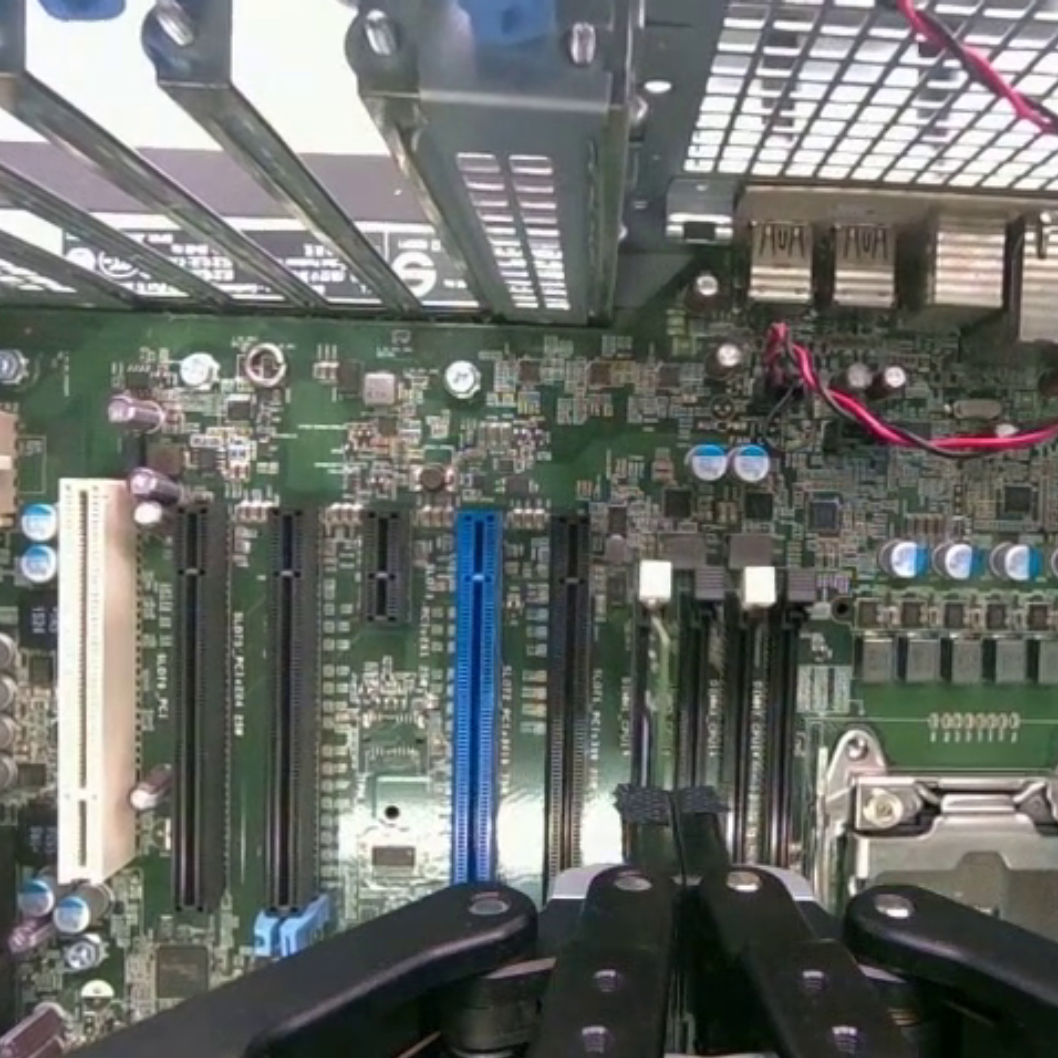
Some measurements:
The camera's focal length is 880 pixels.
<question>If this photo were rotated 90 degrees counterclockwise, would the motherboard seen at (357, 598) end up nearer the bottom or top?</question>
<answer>bottom</answer>
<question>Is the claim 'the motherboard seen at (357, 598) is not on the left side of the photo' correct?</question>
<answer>no</answer>
